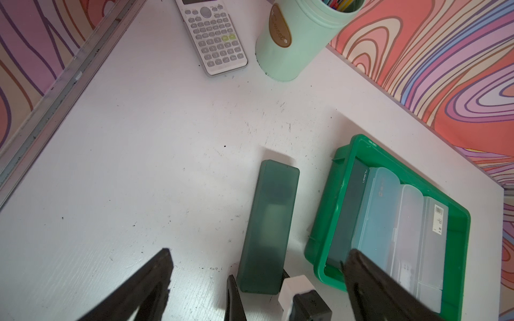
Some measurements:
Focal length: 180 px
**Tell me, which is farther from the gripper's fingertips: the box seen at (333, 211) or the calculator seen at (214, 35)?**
The calculator.

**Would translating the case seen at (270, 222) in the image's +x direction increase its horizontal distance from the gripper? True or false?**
True.

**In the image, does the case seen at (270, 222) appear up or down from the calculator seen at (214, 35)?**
Down.

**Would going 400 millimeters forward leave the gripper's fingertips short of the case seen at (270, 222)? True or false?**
False.

